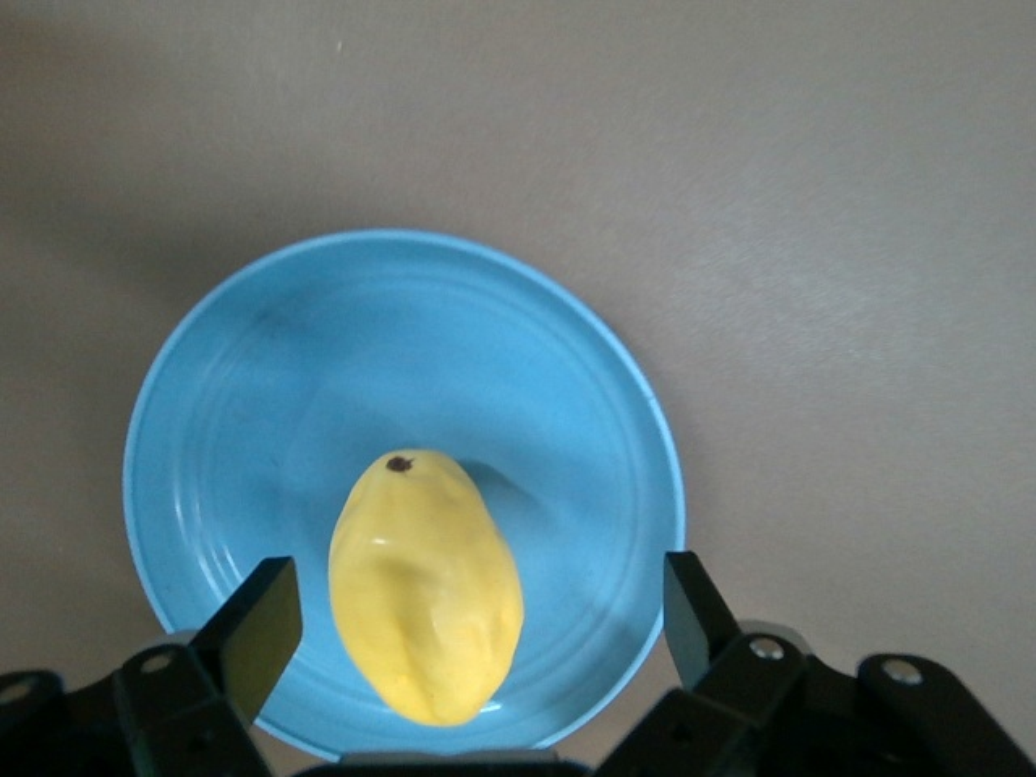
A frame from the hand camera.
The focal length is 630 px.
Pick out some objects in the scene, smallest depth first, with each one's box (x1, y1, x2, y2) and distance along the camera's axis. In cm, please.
yellow mango: [329, 450, 524, 725], 17.6 cm
blue plate: [123, 230, 685, 758], 22.7 cm

